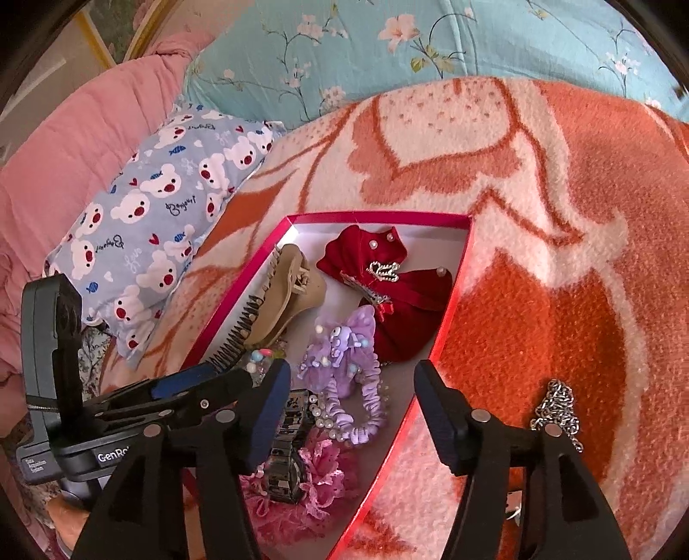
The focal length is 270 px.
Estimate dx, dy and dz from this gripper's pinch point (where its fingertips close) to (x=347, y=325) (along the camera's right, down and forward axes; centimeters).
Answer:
(-0.2, -1.9, 2.4)

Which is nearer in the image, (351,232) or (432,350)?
(432,350)

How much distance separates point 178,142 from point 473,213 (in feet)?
1.649

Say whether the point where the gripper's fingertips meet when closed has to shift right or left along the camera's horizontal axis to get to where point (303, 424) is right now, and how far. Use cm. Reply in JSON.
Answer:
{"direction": "left", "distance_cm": 3.0}

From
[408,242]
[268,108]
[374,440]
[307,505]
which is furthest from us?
[268,108]

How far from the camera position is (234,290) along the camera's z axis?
0.262 m

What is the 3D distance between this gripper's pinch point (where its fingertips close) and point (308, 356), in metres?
0.038

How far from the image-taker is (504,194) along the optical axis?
0.216 m

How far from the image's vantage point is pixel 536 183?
208mm

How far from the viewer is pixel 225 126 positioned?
417 mm

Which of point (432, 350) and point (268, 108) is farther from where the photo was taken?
point (268, 108)

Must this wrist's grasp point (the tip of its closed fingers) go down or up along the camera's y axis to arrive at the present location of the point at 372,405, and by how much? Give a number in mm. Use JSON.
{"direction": "down", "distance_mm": 24}

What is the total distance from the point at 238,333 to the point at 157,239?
25.8 centimetres

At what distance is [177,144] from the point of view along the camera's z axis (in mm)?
358

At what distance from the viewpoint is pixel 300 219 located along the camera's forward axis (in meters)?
0.293

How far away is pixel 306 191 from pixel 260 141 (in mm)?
244

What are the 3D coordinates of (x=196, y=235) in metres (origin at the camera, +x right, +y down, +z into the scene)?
(-0.276, -0.109, 0.415)

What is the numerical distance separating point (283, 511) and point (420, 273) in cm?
18.9

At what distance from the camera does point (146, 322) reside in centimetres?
34.6

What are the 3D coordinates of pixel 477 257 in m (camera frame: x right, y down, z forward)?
(0.104, -0.031, 0.196)

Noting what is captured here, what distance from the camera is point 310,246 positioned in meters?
0.285

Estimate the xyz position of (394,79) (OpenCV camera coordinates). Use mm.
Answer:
(72, -348, 319)

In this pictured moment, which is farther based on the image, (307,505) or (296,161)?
(296,161)

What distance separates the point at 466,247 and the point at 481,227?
0.063 meters

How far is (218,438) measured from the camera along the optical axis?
0.209 feet

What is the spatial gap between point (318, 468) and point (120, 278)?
409 millimetres

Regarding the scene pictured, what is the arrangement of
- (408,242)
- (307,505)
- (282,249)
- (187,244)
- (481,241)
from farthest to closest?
(187,244) > (282,249) > (408,242) > (481,241) > (307,505)
